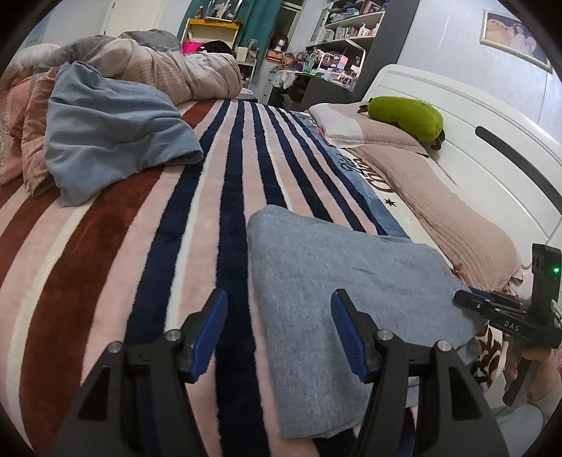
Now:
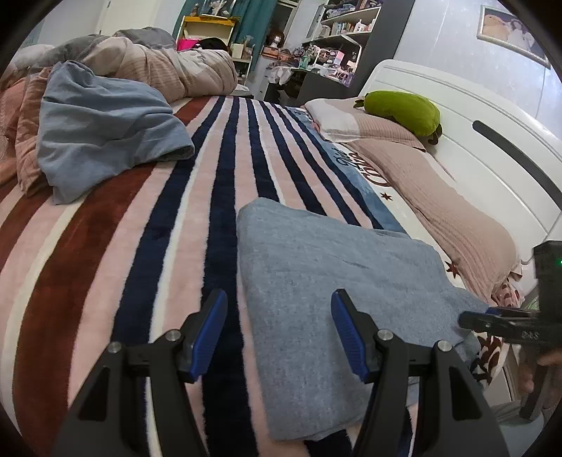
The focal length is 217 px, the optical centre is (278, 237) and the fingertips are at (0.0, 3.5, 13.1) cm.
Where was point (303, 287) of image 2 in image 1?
[315, 292]
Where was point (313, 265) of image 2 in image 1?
[323, 272]
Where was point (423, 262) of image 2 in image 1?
[428, 266]
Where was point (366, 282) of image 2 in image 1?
[373, 287]
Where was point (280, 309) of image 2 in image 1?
[293, 314]
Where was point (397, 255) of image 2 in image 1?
[401, 261]
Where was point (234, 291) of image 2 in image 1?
[244, 295]
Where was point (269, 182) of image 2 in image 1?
[276, 188]
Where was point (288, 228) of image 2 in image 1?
[299, 235]
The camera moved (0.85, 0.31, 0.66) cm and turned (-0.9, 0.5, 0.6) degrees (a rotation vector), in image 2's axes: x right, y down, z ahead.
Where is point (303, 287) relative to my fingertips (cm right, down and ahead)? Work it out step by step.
In image 1: (315, 292)
Lens distortion: small
Without the rotation = (315, 292) rotated by (0.9, -0.5, -0.6) degrees = (313, 288)
Shift in x = 313 − 303 = 10 px
Pixels from centre = 313 − 278 = 35 px
Depth = (focal length × move right − pixels from centre × move ahead) / shift = (217 × 0.85 − 35 × 0.66) / 10 = (184.45 − 23.1) / 10 = 161.35 / 10 = 16.1 cm
Right of the camera = (x − centre x) × depth / focal length = (303 − 278) × 16.1 / 217 = 1.9 cm
Down from the camera = (y − centre y) × depth / focal length = (287 − 237) × 16.1 / 217 = 3.7 cm
Offset = (right, down, depth) − fingertips = (1.9, 3.7, 16.1) − (0.0, 3.5, 13.1) = (1.9, 0.2, 3.0) cm
Would closing now pinch that exact spot? no
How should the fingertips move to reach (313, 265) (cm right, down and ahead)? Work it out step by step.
In image 1: (323, 272)
Lens distortion: small
Without the rotation = (323, 272) rotated by (0.9, -0.5, -0.6) degrees = (321, 268)
Shift in x = 321 − 313 = 8 px, too small to triangulate
Depth by eye ≈ 17.4 cm
Right of the camera = (x − centre x) × depth / focal length = (313 − 278) × 17.4 / 217 = 2.8 cm
Down from the camera = (y − centre y) × depth / focal length = (265 − 237) × 17.4 / 217 = 2.2 cm
Offset = (right, down, depth) − fingertips = (2.8, 2.2, 17.4) − (0.0, 3.5, 13.1) = (2.8, -1.3, 4.3) cm
Would closing now pinch that exact spot? no
